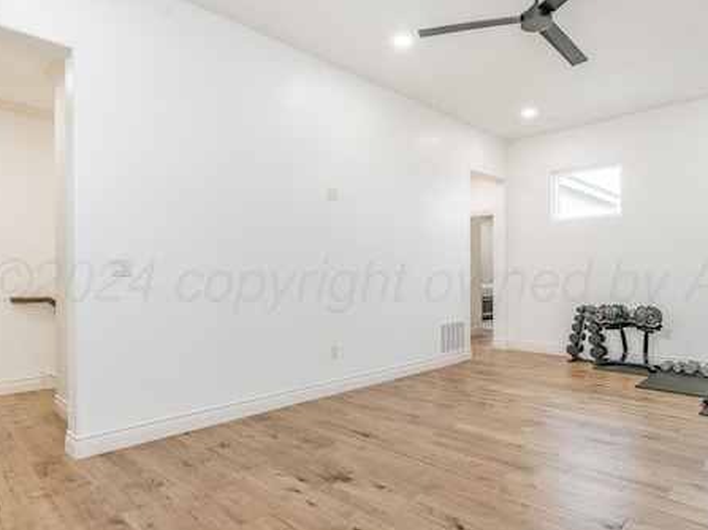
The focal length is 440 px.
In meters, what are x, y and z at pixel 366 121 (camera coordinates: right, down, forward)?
(0.15, -1.48, 4.66)

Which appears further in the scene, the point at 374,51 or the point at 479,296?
the point at 479,296

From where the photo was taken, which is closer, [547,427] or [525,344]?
[547,427]

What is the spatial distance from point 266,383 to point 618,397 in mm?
3151

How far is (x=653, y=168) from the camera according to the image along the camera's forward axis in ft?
16.9

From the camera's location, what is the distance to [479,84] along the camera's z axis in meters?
4.66

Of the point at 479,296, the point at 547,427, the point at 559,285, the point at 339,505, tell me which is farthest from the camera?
the point at 479,296

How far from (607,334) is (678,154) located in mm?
2338

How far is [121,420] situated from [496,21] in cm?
362

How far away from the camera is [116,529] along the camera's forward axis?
6.62ft

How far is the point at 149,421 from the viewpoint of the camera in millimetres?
3133

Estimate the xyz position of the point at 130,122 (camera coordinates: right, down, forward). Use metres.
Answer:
(-1.47, -0.94, 3.16)

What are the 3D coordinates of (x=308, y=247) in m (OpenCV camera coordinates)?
(-0.40, -0.15, 4.10)

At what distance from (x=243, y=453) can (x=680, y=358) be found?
16.3 ft

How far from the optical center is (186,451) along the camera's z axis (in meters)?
2.91

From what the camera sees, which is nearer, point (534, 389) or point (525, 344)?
point (534, 389)

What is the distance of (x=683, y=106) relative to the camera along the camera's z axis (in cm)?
494

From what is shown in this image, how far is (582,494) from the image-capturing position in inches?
82.5

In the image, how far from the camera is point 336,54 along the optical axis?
4180 mm

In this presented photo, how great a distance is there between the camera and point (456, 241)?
5.57 metres

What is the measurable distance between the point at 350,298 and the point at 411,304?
35.8 inches

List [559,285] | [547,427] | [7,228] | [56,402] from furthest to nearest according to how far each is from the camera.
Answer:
1. [559,285]
2. [7,228]
3. [56,402]
4. [547,427]

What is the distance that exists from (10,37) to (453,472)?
361cm
